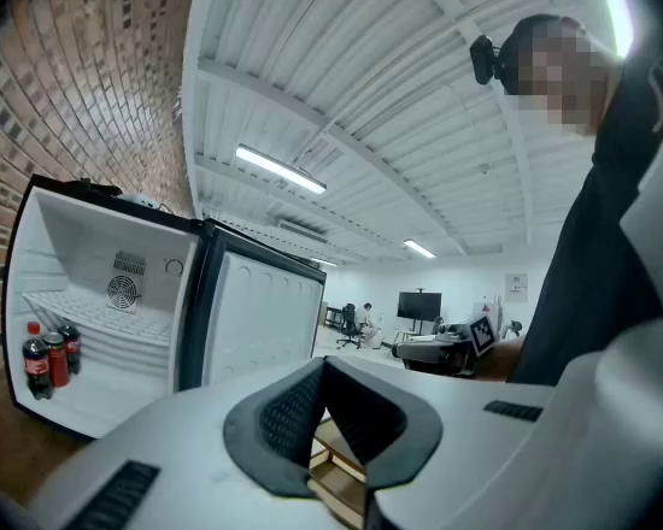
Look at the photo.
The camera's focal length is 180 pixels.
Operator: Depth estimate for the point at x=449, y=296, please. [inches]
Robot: About 162.4 in
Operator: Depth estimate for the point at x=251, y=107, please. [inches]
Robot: About 60.2 in
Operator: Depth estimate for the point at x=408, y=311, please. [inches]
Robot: About 182.0 in
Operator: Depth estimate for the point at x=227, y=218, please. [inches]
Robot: About 175.2 in
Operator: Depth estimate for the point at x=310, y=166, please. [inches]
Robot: About 99.2 in
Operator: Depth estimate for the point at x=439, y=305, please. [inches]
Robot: About 163.8 in
